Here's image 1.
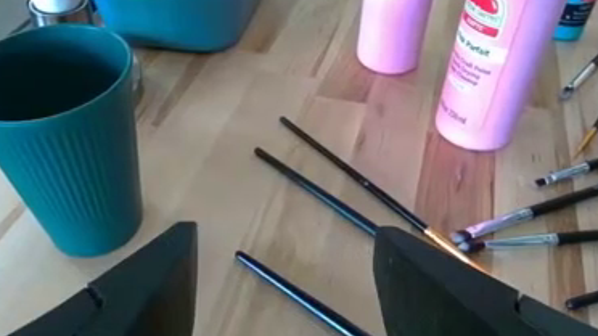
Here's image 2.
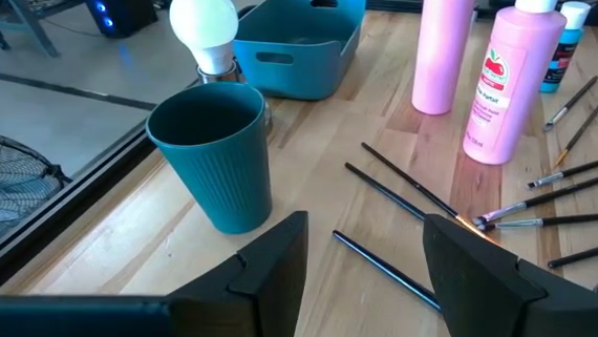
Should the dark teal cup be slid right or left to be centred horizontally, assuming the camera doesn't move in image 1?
right
